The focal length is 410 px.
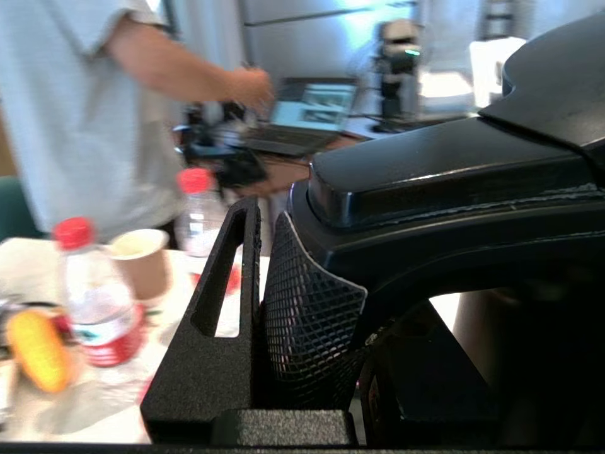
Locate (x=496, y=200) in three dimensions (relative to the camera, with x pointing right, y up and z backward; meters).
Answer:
(0.032, 0.004, -0.071)

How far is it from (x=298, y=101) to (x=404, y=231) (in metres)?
1.500

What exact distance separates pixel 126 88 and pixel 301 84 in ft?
2.882

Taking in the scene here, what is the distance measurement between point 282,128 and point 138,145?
76.2cm

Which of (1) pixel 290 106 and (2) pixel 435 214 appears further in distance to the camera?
(1) pixel 290 106

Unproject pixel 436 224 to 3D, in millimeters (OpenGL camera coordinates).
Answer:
(21, 0, -68)

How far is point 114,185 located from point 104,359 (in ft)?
1.598

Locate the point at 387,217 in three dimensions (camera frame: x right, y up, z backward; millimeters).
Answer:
(14, 2, -71)

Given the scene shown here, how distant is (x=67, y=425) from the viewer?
405 millimetres

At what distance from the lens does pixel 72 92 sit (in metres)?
0.698

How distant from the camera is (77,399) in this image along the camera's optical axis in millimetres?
435

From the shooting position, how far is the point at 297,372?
0.081m

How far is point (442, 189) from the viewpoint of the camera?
0.069 m

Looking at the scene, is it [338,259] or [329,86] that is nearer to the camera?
[338,259]

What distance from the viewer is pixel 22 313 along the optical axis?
505 millimetres

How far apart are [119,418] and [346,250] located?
1.461 feet

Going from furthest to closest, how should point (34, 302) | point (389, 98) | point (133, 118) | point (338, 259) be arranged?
point (389, 98) → point (133, 118) → point (34, 302) → point (338, 259)

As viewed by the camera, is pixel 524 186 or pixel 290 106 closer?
pixel 524 186

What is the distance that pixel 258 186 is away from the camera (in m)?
1.137

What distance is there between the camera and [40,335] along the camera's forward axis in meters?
0.474

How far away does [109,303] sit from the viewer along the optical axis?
38.0cm

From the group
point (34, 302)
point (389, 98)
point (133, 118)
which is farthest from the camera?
point (389, 98)
